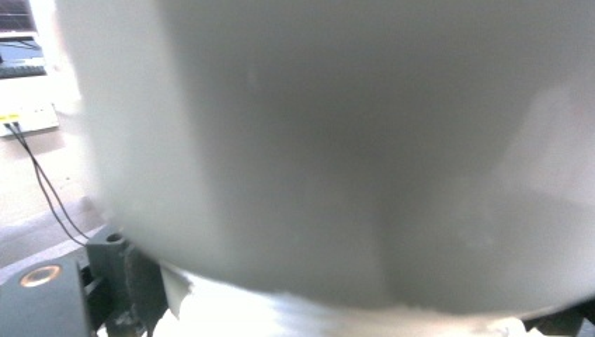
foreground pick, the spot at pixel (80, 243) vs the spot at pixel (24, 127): The spot at pixel (24, 127)
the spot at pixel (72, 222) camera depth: 1.35 m
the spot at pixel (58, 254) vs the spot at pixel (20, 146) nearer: The spot at pixel (20, 146)
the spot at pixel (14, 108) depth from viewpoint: 1.05 m
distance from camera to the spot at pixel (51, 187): 1.23 m
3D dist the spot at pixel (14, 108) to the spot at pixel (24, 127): 0.07 m
